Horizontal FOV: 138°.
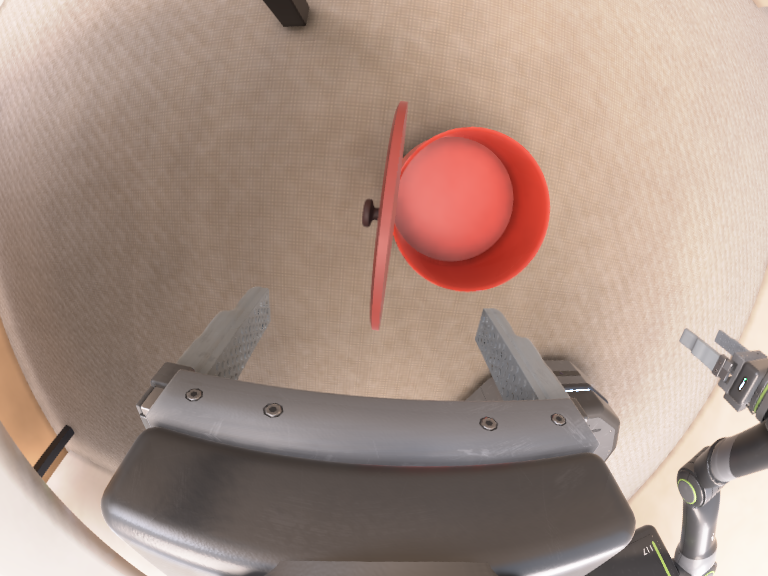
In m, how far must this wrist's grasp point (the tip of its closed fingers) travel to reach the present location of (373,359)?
0.714

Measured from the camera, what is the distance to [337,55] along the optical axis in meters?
0.557

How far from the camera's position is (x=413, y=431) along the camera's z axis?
6.5cm

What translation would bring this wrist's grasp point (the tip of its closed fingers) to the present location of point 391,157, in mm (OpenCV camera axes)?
(11, -122, 87)

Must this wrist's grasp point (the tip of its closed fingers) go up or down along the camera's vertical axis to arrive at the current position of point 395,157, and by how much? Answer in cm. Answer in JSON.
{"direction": "up", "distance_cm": 12.2}

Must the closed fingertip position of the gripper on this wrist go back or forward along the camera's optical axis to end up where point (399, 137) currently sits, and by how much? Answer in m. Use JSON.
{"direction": "forward", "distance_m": 0.092}

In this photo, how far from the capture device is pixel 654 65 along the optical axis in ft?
1.698

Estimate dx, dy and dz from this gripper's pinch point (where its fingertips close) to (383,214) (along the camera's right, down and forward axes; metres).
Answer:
(0.004, -0.073, 0.090)

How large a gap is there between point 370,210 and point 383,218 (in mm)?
128

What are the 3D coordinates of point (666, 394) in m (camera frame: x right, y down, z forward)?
(1.306, 0.492, 1.009)

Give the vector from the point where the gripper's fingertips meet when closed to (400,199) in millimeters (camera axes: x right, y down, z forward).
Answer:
(41, -208, 520)

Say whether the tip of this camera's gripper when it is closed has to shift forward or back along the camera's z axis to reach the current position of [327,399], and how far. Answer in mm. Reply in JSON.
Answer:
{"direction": "back", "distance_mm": 91}

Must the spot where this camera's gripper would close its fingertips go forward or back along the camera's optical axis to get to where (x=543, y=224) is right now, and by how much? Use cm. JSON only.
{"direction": "forward", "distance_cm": 38.6}

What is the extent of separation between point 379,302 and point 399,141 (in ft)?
0.478

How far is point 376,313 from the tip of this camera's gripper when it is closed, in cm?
14.6

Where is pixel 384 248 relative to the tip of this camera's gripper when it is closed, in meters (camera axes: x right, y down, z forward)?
(0.005, -0.047, 0.098)

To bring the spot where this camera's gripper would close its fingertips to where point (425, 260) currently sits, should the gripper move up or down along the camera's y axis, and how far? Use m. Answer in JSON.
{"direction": "up", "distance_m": 0.074}

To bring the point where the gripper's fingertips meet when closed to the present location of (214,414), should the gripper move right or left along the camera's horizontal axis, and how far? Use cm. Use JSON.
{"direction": "left", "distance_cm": 3.4}

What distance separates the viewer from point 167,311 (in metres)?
0.787
